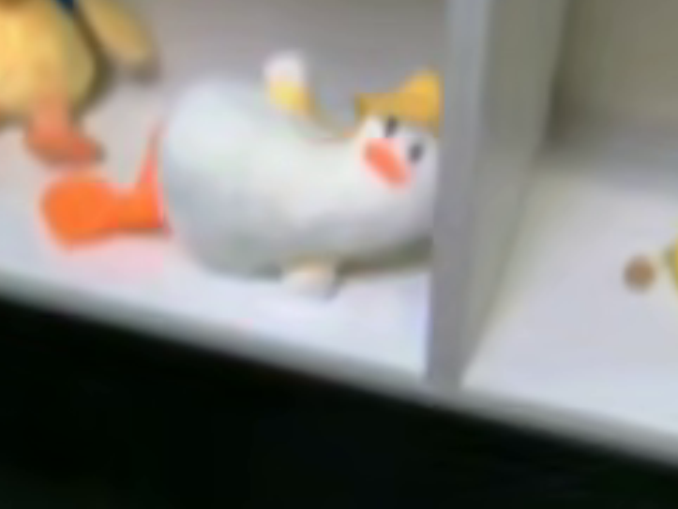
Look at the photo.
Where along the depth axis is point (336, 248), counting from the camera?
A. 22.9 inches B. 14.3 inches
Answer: B
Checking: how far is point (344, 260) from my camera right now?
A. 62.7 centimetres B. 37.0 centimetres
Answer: B
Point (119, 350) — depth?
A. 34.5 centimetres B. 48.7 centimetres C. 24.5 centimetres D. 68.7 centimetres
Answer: B
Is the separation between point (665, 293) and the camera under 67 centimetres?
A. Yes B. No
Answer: A
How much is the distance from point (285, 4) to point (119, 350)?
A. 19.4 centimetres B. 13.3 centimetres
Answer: A
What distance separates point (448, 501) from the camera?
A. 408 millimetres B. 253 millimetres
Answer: A
